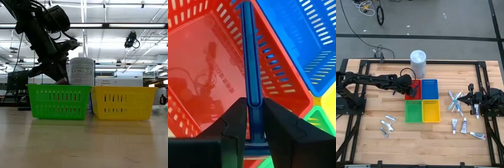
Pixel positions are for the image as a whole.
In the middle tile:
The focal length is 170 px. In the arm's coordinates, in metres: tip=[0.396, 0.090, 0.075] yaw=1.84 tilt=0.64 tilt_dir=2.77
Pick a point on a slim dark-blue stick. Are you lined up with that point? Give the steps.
Slim dark-blue stick: at (249, 50)
Going straight down, the gripper lands at: (221, 105)
Error right in the image ≈ -0.009 m, after correcting for the viewing angle (in raw pixels, the point is right of the landing spot)
Error up in the image ≈ 0.035 m
Image right, in the arm's axes = (cos(yaw), sin(yaw)) = (cos(1.84), sin(1.84)) = (-0.266, 0.964)
Image up, in the arm's axes = (-sin(yaw), cos(yaw)) = (-0.964, -0.266)
Move = error right × image right + error up × image up = -0.009 × (-0.266, 0.964) + 0.035 × (-0.964, -0.266) = (-0.031, -0.018) m
New position = tip + move = (0.396, 0.090) + (-0.031, -0.018) = (0.365, 0.072) m
Distance to move = √((-0.031)² + (-0.018)²) = 0.036 m
Lined up (within 0.02 m)? 0.036 ≥ 0.02, so no
